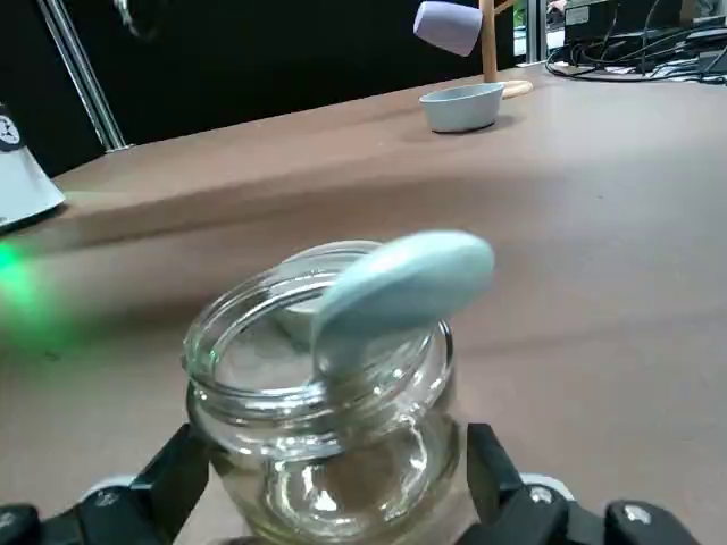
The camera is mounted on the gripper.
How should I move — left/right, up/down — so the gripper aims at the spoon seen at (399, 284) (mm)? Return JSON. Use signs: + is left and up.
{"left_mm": -18, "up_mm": 55}
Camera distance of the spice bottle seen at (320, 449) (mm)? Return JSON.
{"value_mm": 121}
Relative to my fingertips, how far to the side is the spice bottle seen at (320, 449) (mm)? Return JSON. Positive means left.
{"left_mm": 4}
